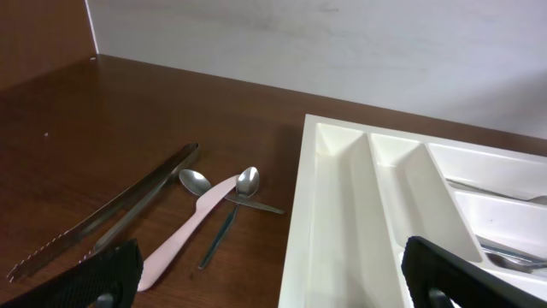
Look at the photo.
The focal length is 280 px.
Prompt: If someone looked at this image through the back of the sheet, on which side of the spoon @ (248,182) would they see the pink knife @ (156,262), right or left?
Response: right

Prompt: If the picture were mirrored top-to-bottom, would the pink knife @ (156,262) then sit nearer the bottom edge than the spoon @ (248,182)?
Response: no

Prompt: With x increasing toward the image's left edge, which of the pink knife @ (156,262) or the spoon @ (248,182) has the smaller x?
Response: the spoon

